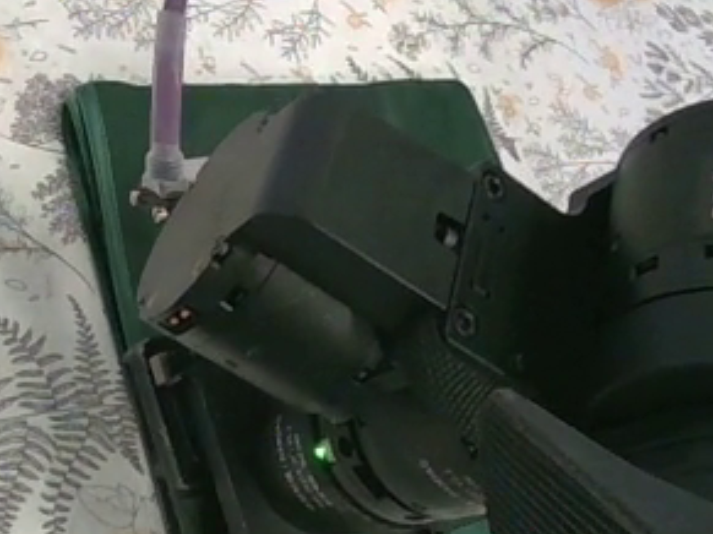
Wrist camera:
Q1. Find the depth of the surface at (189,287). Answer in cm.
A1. 22.5 cm

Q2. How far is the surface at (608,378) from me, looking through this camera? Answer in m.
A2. 0.205 m

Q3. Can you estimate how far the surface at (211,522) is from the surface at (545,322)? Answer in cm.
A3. 14.7 cm

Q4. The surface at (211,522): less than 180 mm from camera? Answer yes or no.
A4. No

